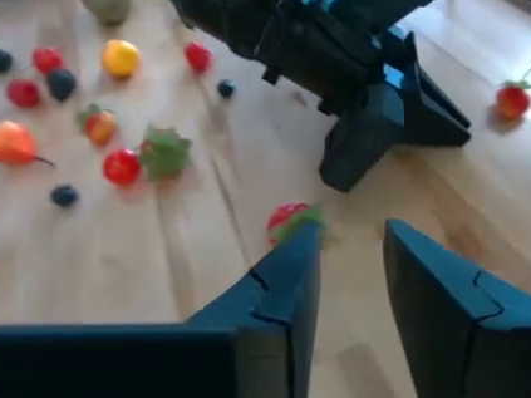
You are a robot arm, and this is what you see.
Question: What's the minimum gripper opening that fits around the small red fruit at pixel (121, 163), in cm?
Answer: About 2.3 cm.

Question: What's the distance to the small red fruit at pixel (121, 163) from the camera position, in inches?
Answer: About 10.9 in.

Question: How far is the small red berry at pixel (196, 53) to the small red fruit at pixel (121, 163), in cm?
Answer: About 13.6 cm.

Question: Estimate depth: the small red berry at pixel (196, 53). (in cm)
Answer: About 36.4 cm.

